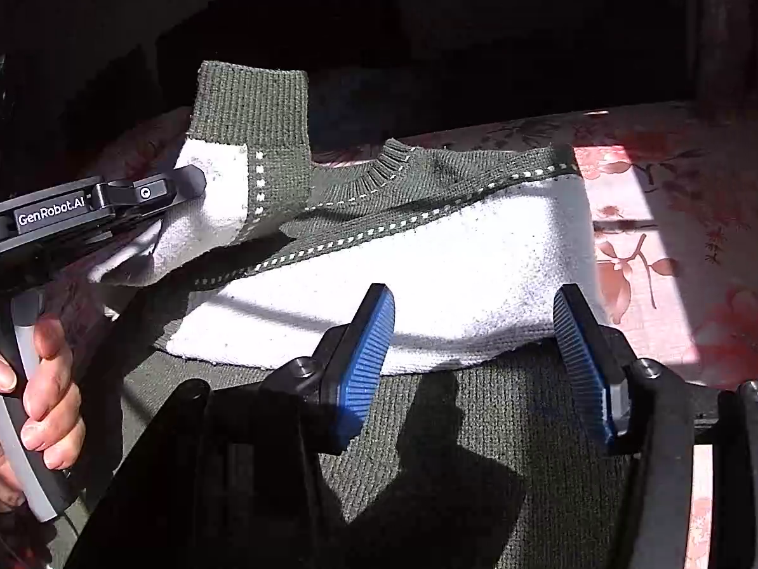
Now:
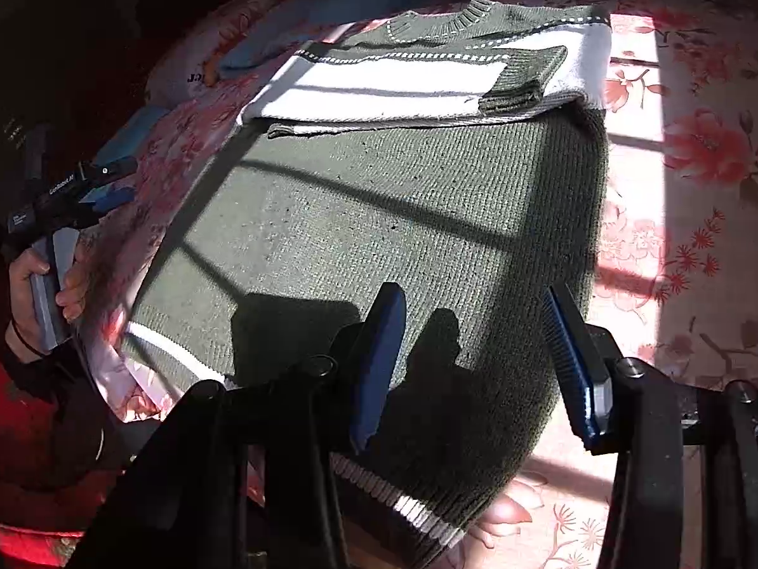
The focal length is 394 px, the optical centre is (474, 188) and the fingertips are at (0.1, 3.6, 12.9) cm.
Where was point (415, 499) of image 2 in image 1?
out of view
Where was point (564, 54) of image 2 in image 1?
[530, 242]
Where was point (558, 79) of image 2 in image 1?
[531, 290]
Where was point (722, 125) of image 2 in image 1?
out of view
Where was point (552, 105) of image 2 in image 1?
[527, 341]
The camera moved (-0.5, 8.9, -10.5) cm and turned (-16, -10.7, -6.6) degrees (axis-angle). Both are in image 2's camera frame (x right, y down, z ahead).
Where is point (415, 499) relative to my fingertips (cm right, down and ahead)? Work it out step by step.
In image 1: out of view, so can't triangulate
Estimated depth ≈ 13.6 cm
Right of the camera ≈ -2.7 cm
Down from the camera ≈ 14.1 cm
Offset = (right, down, depth) − fingertips = (-2.7, 14.1, 13.6) − (0.1, 3.6, 12.9) = (-2.8, 10.5, 0.7) cm
Between the fingers? no
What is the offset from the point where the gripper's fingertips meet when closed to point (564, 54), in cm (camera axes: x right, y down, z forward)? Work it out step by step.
In image 1: (530, 242)
Lens distortion: too large to triangulate
Estimated depth ≈ 31.0 cm
Right of the camera ≈ 7.6 cm
Down from the camera ≈ -11.2 cm
Offset = (right, down, depth) − fingertips = (7.6, -11.2, 31.0) − (0.1, 3.6, 12.9) = (7.5, -14.8, 18.1) cm
Between the fingers? no
